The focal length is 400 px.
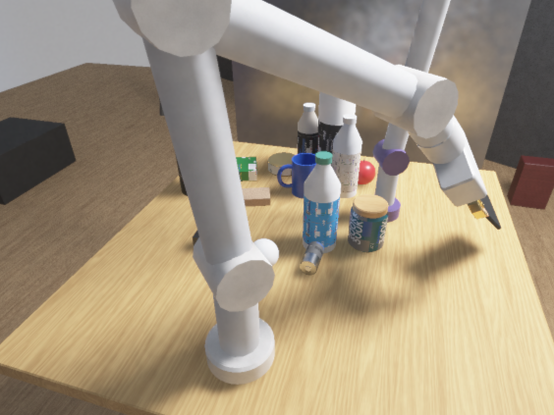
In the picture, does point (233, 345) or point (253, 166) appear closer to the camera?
point (233, 345)

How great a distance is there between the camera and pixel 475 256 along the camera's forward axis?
30.48 inches

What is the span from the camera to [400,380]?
21.99 inches

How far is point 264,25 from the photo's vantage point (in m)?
0.344

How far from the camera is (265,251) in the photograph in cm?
71.8

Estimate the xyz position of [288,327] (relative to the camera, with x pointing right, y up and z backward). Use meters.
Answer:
(0.018, -0.192, -0.638)

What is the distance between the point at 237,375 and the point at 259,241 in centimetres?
25.2

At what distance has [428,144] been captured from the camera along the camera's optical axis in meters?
0.557

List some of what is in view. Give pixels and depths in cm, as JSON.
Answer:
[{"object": "box", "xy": [256, 196], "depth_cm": 93.1}, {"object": "bottle", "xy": [347, 156], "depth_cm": 89.7}, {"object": "can", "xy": [280, 161], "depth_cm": 105.1}]

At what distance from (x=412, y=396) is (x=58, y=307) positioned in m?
0.577

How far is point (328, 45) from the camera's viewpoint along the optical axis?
1.281 ft

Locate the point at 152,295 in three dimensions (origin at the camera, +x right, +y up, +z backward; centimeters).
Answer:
(-21.8, -15.5, -69.9)

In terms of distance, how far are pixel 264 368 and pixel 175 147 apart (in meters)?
0.343

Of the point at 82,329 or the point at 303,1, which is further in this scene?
the point at 303,1

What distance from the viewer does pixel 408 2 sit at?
1.076 meters

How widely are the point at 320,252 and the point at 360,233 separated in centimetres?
8.6

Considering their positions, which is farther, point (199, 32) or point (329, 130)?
point (329, 130)

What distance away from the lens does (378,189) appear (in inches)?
33.50
